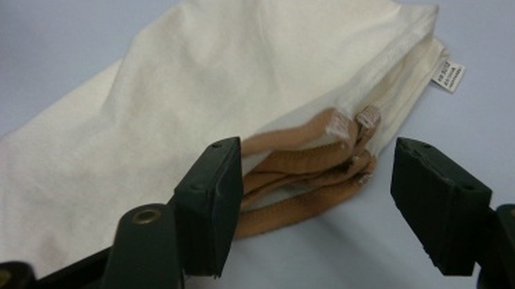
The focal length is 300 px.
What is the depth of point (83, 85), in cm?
16.1
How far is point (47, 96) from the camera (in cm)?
16.3
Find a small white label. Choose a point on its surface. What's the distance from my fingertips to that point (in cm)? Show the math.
Where the fingertips would meet: pixel (316, 165), depth: about 11.2 cm
Small white label: pixel (447, 75), depth: about 17.0 cm
Ahead = object depth - fingertip depth = 17.0 - 11.2 = 5.8 cm
Right of the fingertips: about 8.0 cm
Down from the fingertips: about -4.7 cm
Distance = sqrt(ahead^2 + right^2 + down^2) = sqrt(5.8^2 + 8.0^2 + (-4.7)^2) = 10.9 cm
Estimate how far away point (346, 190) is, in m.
0.14
